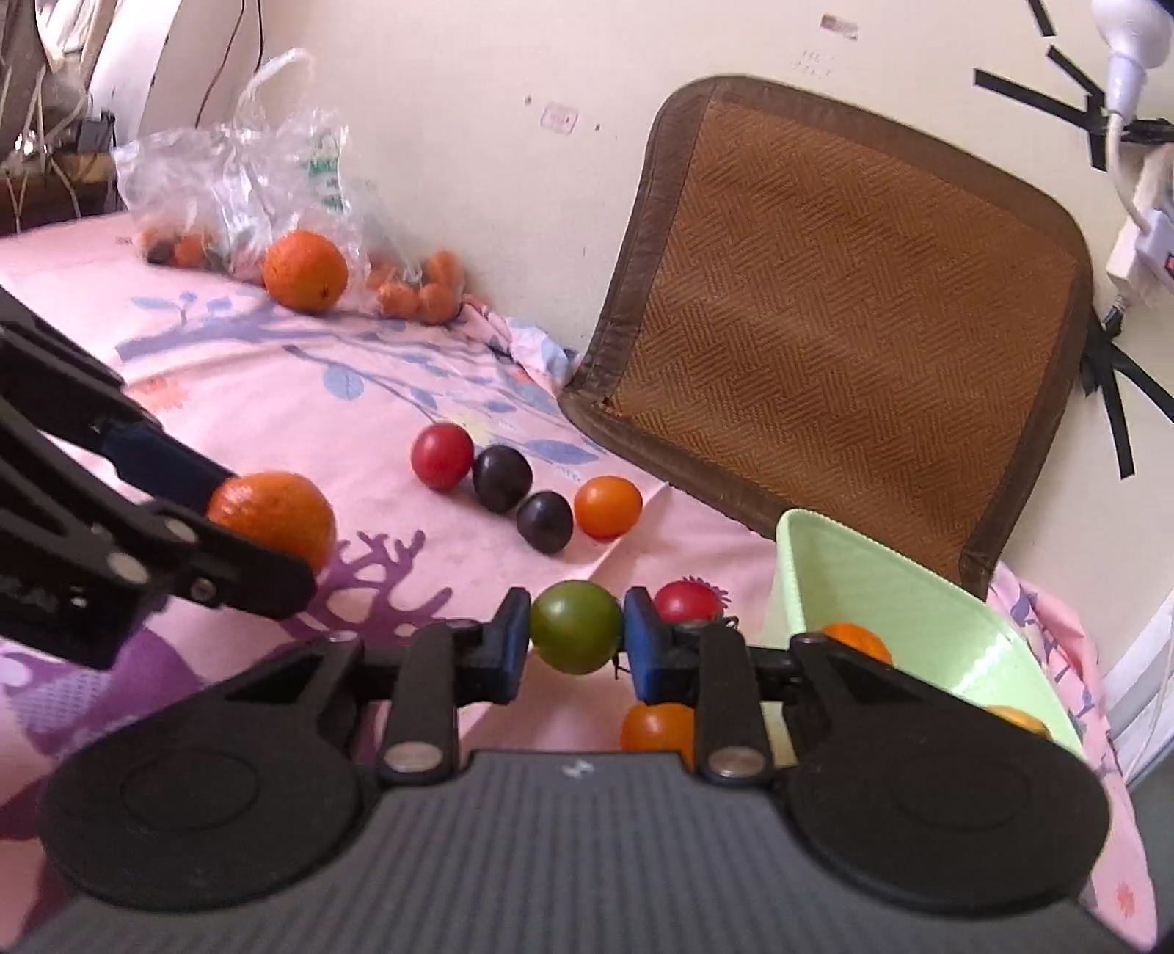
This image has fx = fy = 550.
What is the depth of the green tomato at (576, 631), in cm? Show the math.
Actual size ≈ 2.4 cm
Edges: (576, 580), (576, 674)
Size in the image = 674 - 580 = 94 px
Distance from the camera = focal length × actual size / size in the image = 550 × 2.4 / 94 = 14.0 cm
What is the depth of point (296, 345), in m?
0.315
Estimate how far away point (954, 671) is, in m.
0.228
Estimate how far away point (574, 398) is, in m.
0.414
